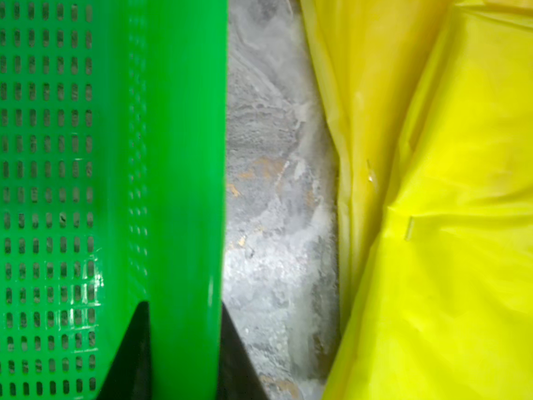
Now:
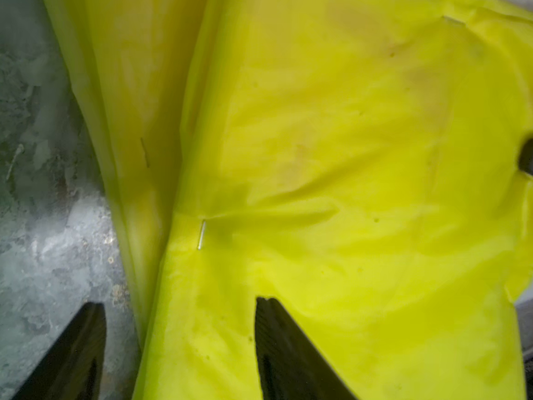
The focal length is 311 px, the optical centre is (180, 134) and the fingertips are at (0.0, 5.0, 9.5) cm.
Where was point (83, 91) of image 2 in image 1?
[336, 123]
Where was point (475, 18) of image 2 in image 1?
out of view
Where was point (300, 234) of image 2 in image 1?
[507, 233]
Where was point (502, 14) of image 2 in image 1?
out of view
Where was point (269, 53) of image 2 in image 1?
[483, 90]
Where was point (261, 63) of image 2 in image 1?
[476, 97]
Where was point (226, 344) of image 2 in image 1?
[433, 321]
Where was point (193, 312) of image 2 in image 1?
[403, 289]
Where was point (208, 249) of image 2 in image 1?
[417, 241]
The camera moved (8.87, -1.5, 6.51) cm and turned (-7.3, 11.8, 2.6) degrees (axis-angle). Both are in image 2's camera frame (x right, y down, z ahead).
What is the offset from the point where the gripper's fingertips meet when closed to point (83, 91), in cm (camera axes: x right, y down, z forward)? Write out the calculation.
Match in image 1: (336, 123)
Lens distortion: small
Without the rotation = (336, 123) rotated by (7.3, -11.8, -2.6) degrees = (262, 80)
Parallax in x = 262 - 83 = 179 px
Pixels from centre = 262 - 180 = 82 px
Depth = (focal length · move right - pixels from centre · move ahead) / parallax = (311 · 8.87 - 82 · 6.51) / 179 = (2758.57 - 533.82) / 179 = 2224.75 / 179 = 12.4 cm
Right of the camera = (x - centre x) · depth / focal length = (83 - 180) · 12.4 / 311 = -3.9 cm
Down from the camera = (y - centre y) · depth / focal length = (91 - 134) · 12.4 / 311 = -1.7 cm
From the fingertips = (right, down, depth) - fingertips = (-3.9, -1.7, 12.4) - (0.0, 5.0, 9.5) = (-3.9, -6.7, 2.9) cm
Between the fingers? no
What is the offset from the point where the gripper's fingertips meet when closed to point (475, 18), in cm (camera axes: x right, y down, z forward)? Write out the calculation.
Match in image 1: out of view, so can't triangulate
Estimated depth ≈ 13.9 cm
Right of the camera ≈ 13.2 cm
Down from the camera ≈ -4.9 cm
From the fingertips = (right, down, depth) - fingertips = (13.2, -4.9, 13.9) - (0.0, 5.0, 9.5) = (13.2, -9.9, 4.4) cm
Between the fingers? no
